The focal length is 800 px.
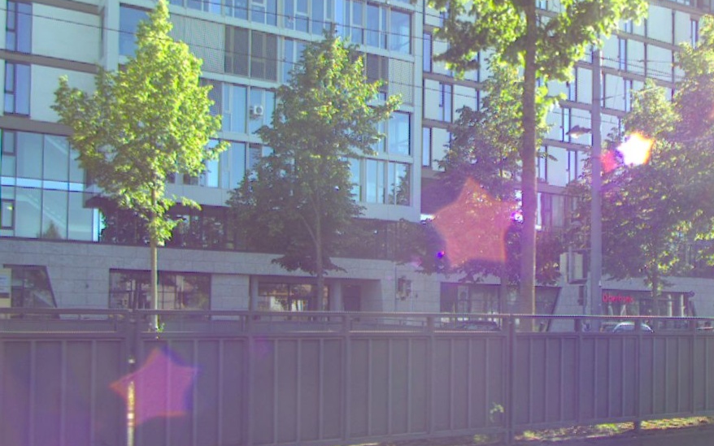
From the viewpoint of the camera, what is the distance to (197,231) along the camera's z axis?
43344 mm

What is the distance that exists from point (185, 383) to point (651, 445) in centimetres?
406

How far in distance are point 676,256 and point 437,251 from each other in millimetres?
14463

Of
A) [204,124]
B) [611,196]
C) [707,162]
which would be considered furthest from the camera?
[611,196]

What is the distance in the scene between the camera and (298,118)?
2962 centimetres

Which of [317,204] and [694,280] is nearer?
[317,204]

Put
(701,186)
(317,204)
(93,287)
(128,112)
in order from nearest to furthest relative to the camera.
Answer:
(128,112), (701,186), (317,204), (93,287)

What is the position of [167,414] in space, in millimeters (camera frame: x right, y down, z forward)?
(-1141, 1107, 4724)

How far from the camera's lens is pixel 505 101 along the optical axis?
737 cm

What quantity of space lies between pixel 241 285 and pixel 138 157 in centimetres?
2828

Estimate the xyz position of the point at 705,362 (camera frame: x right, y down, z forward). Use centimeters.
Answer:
(316, 122, 719)

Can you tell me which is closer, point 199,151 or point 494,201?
point 199,151

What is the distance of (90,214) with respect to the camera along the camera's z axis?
133 ft

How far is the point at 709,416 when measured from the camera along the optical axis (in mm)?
7485

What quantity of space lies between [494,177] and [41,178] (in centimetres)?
2196

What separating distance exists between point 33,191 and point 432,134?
24.2 m

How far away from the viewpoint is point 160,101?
1578cm

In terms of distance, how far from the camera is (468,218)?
36545mm

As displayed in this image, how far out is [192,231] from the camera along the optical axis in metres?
43.3

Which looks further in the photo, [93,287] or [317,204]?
[93,287]

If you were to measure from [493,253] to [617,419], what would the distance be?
30.7m

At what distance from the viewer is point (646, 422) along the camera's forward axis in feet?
22.6

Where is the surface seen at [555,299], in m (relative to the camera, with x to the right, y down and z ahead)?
(13.88, 5.17, 55.90)
